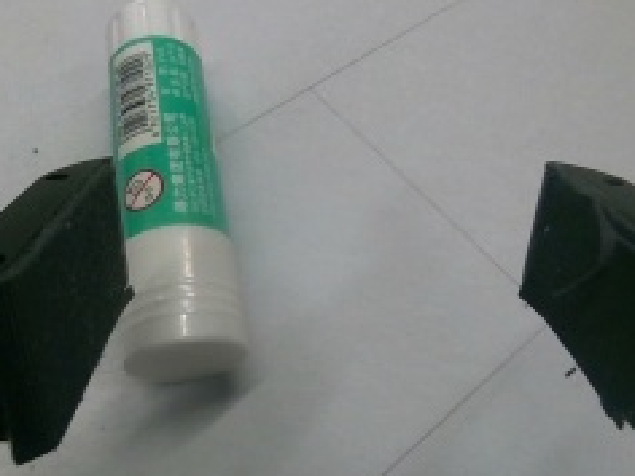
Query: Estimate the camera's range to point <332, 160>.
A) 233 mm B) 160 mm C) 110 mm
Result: B
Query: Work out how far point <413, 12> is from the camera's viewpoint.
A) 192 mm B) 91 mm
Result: A
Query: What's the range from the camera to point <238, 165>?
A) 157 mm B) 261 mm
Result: A
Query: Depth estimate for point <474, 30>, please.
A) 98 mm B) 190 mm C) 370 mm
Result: B
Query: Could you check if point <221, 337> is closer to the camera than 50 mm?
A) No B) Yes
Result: A
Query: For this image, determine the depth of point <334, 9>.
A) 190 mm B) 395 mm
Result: A
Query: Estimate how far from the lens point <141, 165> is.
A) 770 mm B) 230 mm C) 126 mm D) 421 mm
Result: C
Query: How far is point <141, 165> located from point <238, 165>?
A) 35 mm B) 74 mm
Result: A
